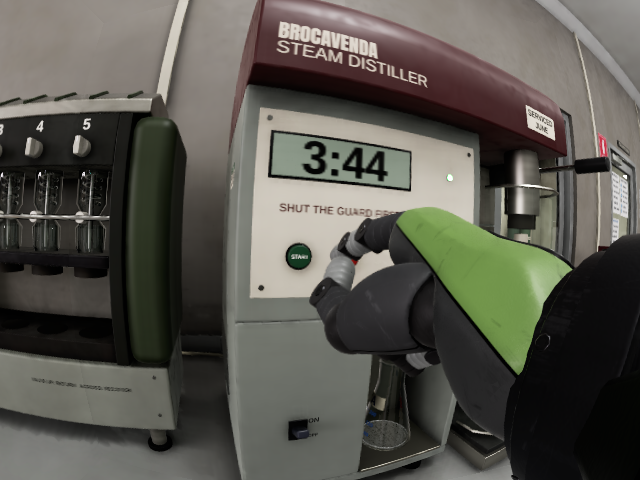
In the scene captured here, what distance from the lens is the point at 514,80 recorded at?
0.355 meters

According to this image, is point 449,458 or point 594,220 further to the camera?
point 594,220

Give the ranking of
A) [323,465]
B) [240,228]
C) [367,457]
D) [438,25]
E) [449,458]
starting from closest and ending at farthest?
[240,228] → [323,465] → [367,457] → [449,458] → [438,25]

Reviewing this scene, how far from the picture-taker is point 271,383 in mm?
300

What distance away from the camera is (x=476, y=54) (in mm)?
1125

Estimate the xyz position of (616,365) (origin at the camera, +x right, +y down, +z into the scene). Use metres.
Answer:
(0.038, 0.016, 0.026)

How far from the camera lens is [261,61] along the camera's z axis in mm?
241

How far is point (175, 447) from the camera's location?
1.336ft

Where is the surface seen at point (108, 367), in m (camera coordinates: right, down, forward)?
(-0.297, 0.179, 0.357)

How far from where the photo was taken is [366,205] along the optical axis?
0.322 m

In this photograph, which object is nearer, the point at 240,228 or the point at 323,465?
the point at 240,228

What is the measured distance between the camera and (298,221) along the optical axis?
0.984ft

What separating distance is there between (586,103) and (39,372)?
2776mm

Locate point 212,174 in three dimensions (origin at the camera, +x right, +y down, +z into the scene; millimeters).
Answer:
(-292, -178, 823)

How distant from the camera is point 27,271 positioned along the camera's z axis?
406 millimetres

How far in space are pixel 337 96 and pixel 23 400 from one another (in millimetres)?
629

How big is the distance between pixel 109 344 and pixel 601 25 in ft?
10.323

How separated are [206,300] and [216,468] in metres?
0.516

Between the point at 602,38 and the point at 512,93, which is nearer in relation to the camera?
the point at 512,93

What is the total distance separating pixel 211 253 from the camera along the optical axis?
83.4cm

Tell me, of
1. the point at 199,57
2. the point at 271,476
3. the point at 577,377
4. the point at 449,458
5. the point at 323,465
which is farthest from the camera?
the point at 199,57

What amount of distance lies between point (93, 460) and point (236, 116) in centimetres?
56.4

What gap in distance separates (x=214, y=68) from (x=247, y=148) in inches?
27.76
